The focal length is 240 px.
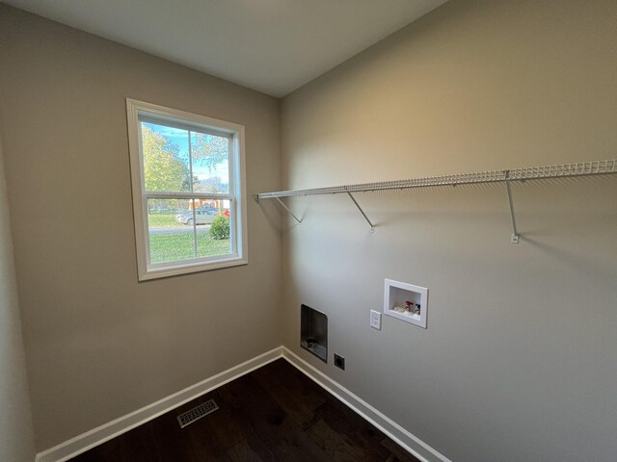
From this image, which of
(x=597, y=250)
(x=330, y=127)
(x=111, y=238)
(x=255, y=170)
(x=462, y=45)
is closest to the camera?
(x=597, y=250)

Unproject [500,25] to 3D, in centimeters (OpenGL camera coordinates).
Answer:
(84, 90, -107)

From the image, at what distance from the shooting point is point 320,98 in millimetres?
1904

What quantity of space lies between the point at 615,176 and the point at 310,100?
5.83 feet

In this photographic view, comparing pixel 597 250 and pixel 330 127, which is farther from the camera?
pixel 330 127

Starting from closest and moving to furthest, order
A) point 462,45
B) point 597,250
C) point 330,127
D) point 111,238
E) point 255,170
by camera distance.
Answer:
point 597,250, point 462,45, point 111,238, point 330,127, point 255,170

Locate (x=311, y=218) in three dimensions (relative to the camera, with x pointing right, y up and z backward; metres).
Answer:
(0.03, 0.10, -2.08)

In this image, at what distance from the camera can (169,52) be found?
1.61 m

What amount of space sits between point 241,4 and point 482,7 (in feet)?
3.75

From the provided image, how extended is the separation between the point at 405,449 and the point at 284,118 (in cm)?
263

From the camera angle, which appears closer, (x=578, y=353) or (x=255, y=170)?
(x=578, y=353)

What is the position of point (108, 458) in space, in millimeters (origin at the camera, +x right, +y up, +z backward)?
(-1202, -1370, -1467)

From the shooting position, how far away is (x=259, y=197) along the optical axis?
217cm

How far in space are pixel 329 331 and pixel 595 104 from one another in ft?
6.22

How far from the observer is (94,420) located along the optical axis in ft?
5.09

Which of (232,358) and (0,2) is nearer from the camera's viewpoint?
(0,2)

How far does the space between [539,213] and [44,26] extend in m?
2.60

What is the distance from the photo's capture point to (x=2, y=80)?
1225mm

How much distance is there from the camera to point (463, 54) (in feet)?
3.88

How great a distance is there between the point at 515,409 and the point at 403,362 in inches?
21.0

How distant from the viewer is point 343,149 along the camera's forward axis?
5.77 ft

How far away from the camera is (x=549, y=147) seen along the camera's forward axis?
973 mm

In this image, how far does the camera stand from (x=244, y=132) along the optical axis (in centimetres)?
208
